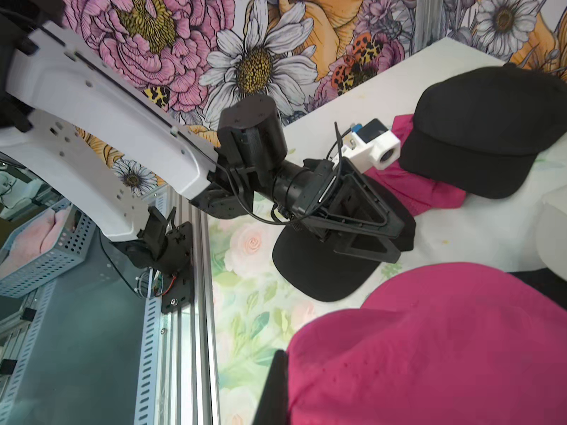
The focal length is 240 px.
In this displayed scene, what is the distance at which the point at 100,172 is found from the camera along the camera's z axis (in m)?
0.337

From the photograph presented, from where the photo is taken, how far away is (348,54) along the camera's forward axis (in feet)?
2.028

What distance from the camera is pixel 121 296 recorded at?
1.789ft

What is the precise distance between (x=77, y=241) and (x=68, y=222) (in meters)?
0.054

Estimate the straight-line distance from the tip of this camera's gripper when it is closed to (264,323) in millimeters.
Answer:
315

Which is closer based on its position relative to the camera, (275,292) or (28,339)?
(275,292)

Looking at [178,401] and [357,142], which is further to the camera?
[178,401]

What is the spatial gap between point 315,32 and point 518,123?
1.438ft

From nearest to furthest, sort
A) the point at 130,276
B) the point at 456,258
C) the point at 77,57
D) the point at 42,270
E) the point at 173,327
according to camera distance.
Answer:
the point at 77,57 < the point at 456,258 < the point at 173,327 < the point at 130,276 < the point at 42,270

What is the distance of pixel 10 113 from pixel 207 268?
34.1cm

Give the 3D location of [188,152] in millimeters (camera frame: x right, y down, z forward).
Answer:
(-112, -65, 285)

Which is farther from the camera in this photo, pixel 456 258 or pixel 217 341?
pixel 217 341

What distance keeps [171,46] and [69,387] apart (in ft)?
2.209

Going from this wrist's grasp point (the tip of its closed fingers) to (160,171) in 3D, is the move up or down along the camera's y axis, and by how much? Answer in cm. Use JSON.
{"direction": "up", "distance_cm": 10.0}

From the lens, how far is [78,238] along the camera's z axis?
690mm

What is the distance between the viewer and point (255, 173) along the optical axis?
12.14 inches

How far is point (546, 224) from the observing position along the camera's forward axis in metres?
0.288

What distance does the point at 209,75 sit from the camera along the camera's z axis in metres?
0.568

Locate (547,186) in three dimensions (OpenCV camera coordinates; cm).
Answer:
(37.9, -3.4, 33.5)

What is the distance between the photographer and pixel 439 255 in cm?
34.1

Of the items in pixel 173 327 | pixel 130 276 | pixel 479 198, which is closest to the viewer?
pixel 479 198

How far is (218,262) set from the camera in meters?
0.492

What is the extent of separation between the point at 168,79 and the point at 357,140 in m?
0.478

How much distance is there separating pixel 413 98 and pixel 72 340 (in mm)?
915

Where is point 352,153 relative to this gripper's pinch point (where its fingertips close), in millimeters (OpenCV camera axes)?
(83, -121, 202)

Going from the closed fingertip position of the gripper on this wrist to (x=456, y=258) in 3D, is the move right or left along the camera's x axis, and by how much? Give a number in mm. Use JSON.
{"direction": "right", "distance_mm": 243}

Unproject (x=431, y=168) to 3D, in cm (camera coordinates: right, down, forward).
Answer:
(25.2, -7.0, 40.4)
